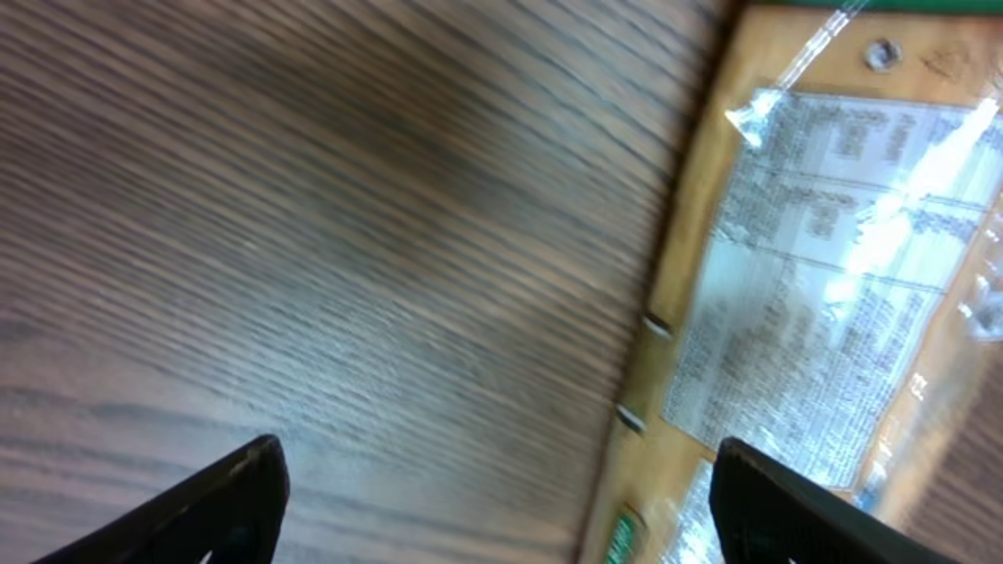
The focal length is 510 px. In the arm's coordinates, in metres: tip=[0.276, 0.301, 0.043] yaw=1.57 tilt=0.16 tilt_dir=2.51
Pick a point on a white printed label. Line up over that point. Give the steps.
White printed label: at (854, 206)
Spot straight below the gripper: (480, 351)
Offset right in the picture: about 0.070 m
Offset up in the picture: about 0.047 m
Picture right, in the arm's axes = (cos(yaw), sin(yaw)) = (cos(1.57), sin(1.57)) = (0.001, 1.000)
Picture up, in the arm's axes = (-sin(yaw), cos(yaw)) = (-1.000, 0.001)
Move = offset right * picture right + offset up * picture up = 0.070 * (0.001, 1.000) + 0.047 * (-1.000, 0.001) = (-0.047, 0.070) m
Target = tip + move = (0.276, 0.301) + (-0.047, 0.070) = (0.229, 0.371) m
Length of the move = sqrt((-0.047)^2 + 0.070^2) = 0.084 m
Lined up before moving (within 0.02 m)? 0.084 >= 0.02, so no
